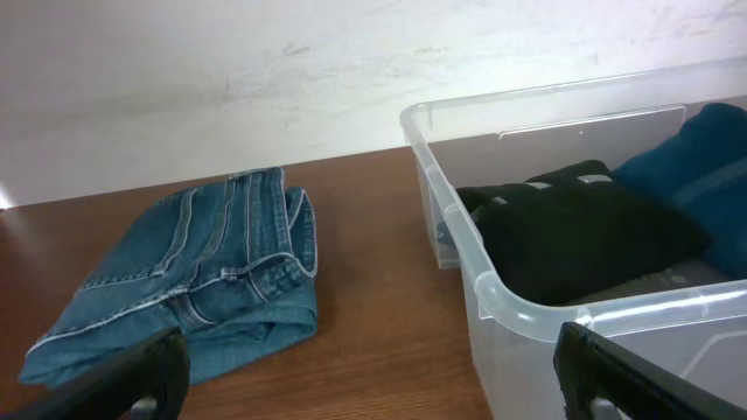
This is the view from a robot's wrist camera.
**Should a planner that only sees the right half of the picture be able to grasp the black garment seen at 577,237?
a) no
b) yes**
b)

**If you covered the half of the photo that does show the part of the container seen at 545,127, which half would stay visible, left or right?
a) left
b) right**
a)

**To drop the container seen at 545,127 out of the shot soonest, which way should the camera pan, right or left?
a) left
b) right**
a)

